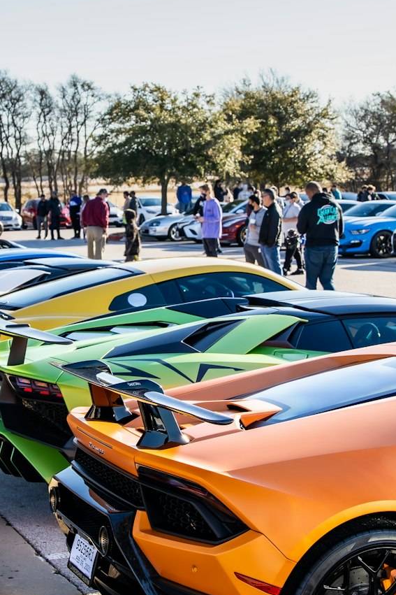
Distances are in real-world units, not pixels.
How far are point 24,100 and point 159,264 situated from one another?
65.4m

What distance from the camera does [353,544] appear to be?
11.0 ft

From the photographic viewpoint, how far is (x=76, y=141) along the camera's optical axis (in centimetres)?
7482

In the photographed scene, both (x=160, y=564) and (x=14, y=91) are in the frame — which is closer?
(x=160, y=564)

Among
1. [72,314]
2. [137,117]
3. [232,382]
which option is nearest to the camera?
[232,382]

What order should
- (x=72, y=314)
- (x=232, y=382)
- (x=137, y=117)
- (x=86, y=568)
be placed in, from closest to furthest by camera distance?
(x=86, y=568), (x=232, y=382), (x=72, y=314), (x=137, y=117)

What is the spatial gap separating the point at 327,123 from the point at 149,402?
1981 inches

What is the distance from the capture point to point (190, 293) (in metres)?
7.70

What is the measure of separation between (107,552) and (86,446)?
1.67ft

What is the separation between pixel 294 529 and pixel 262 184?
169 ft

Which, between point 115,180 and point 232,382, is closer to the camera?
point 232,382

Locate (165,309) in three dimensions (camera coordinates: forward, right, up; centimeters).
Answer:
(731, -26, -9)

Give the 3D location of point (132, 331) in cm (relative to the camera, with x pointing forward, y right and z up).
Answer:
(688, -50, -25)

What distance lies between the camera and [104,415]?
411cm

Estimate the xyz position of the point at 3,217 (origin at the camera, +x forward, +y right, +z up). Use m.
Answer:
(45.65, -9.76, 4.04)

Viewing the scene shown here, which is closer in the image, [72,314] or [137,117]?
[72,314]

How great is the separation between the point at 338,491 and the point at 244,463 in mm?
356

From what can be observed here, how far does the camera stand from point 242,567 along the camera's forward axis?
3.21 m

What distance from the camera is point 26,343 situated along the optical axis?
18.4ft

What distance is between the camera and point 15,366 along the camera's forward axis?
559 cm

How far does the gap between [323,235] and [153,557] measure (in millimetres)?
10643

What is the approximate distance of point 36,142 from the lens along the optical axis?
7439 centimetres

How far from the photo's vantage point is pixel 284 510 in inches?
129
